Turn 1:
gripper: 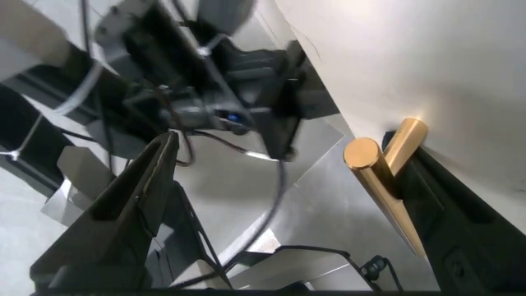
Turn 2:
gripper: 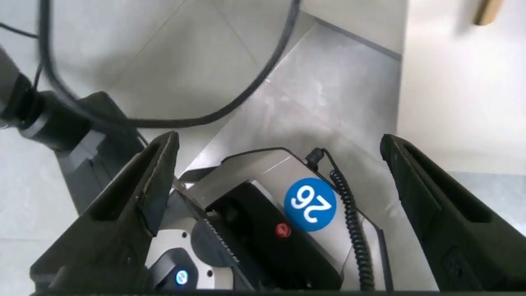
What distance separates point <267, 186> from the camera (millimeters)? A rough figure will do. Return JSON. {"value_mm": 562}
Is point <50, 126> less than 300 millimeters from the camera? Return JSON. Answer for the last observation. {"value": false}
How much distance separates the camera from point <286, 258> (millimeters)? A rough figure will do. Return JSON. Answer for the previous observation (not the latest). {"value_mm": 611}
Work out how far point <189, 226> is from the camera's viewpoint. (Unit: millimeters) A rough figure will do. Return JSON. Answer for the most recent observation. {"value_mm": 339}
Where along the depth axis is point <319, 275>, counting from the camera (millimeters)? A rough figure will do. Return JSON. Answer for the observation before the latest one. {"value_mm": 553}
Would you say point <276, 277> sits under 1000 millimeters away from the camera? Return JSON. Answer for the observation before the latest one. {"value": true}
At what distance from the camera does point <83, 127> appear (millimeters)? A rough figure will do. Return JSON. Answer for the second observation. {"value_mm": 454}
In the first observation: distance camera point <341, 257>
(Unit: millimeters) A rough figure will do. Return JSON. {"value_mm": 552}
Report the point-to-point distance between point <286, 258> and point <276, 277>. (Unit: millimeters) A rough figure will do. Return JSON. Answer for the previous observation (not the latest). {"value_mm": 47}
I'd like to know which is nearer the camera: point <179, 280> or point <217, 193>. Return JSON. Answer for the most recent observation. {"value": "point <179, 280>"}
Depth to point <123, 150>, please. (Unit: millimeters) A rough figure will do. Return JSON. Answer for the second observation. {"value_mm": 436}
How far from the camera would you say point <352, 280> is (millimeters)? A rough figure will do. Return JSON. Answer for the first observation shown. {"value_mm": 518}
